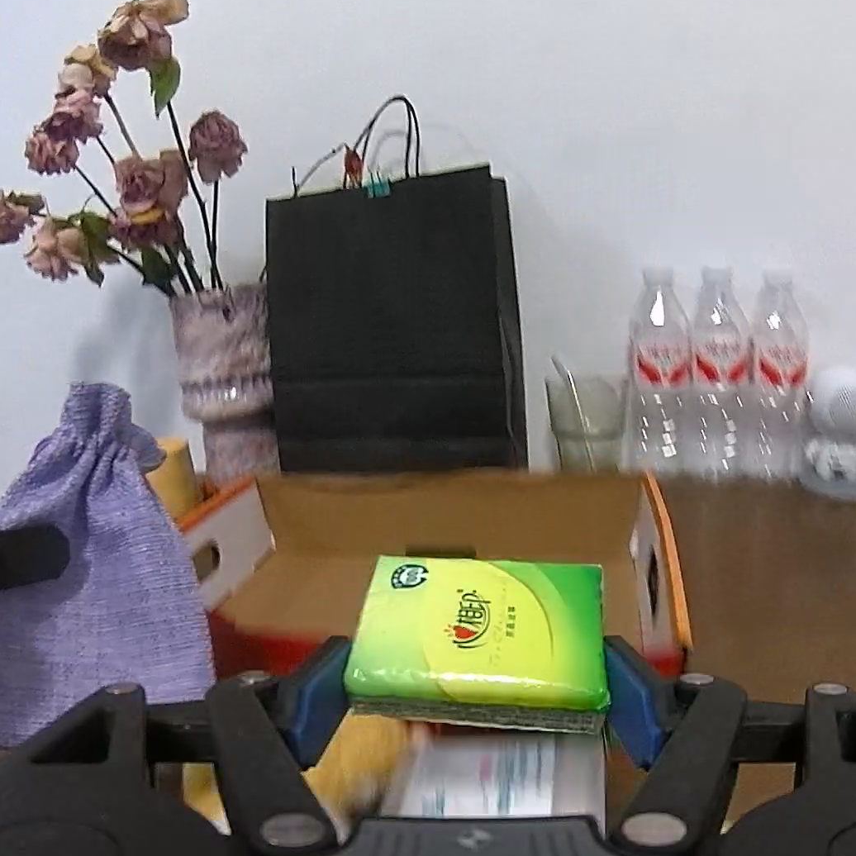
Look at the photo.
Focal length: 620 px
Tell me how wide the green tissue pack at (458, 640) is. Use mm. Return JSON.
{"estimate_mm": 56}

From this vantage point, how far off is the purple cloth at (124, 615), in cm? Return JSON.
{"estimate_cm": 19.0}

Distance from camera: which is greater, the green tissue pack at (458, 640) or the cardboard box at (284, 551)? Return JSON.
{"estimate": "cardboard box"}

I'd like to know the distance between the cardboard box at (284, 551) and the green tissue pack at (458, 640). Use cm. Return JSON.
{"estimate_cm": 42.1}

